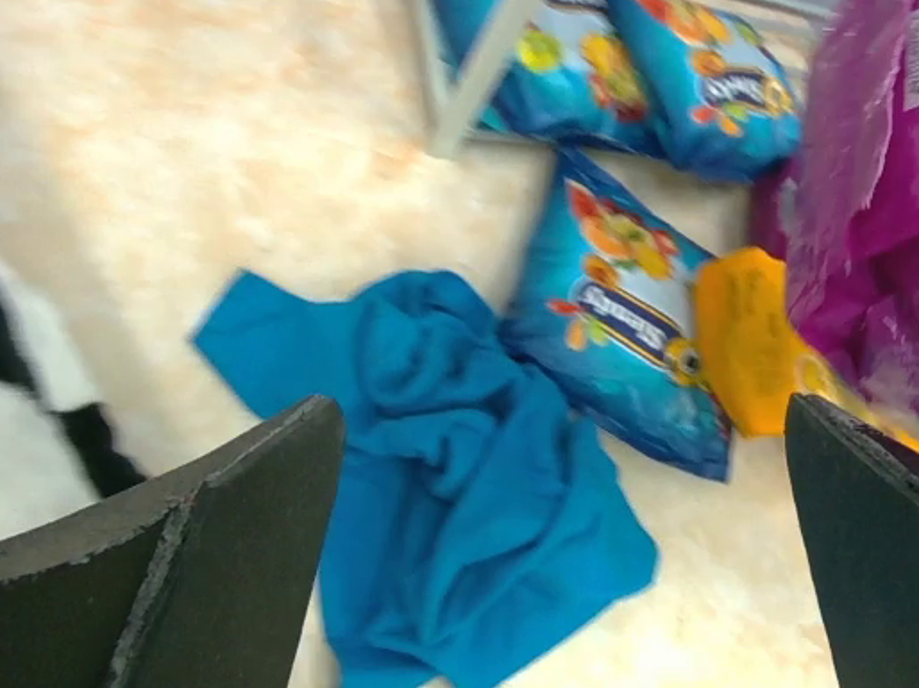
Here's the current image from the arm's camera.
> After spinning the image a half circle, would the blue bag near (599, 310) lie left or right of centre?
left
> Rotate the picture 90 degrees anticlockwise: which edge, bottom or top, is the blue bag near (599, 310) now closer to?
top
